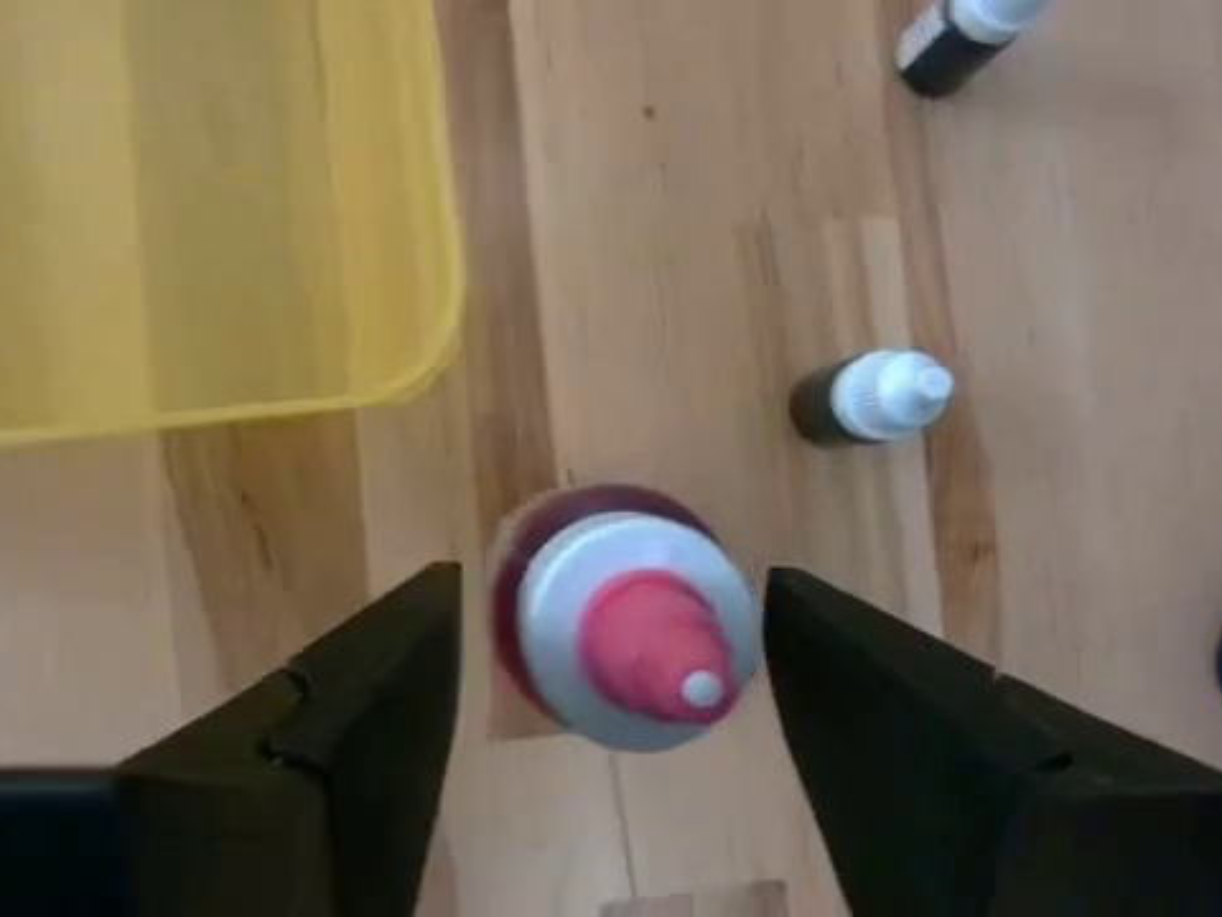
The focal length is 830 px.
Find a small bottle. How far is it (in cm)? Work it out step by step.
Position in the image: (871, 398)
Endpoints: (858, 357), (887, 441)
Apparent span = sqrt((887 - 858)**2 + (441 - 357)**2) = 89 px
Physical span ~ 1.7 cm
Distance = focal length * physical span / apparent span = 830 * 1.7 / 89 = 15.9 cm
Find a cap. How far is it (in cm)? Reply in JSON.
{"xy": [658, 653], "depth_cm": 8.1}
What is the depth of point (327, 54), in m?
0.187
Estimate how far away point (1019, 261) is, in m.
0.198
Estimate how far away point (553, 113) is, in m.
0.192
